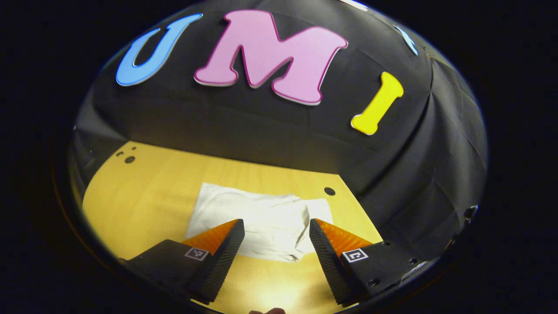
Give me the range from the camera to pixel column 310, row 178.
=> Roughly 55.7 centimetres.
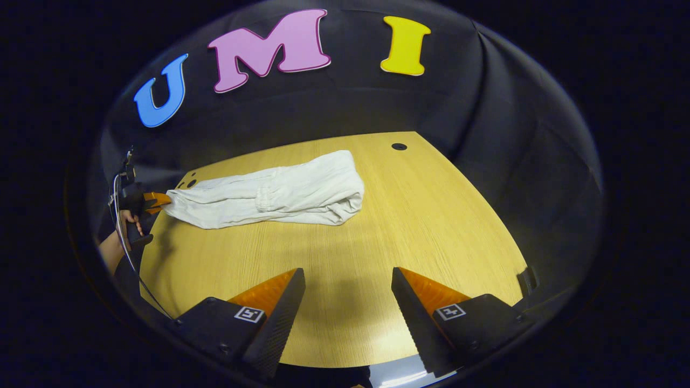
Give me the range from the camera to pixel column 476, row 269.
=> Roughly 23.5 centimetres.
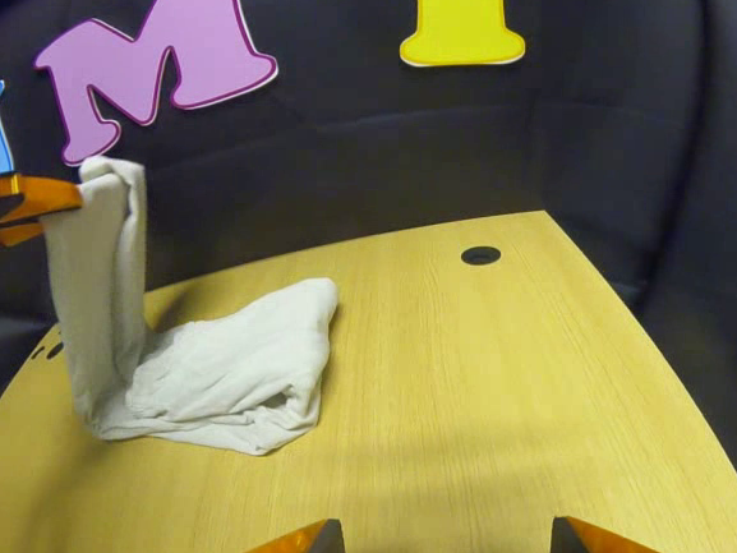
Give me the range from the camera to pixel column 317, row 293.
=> Roughly 46.8 centimetres.
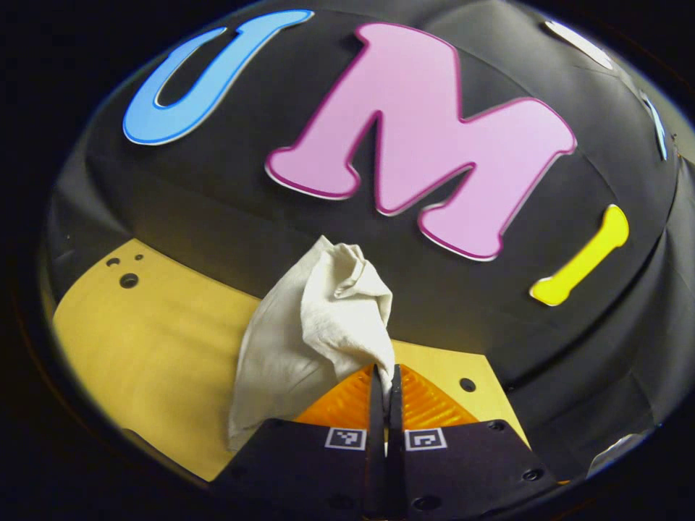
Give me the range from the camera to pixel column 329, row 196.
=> Roughly 27.3 centimetres.
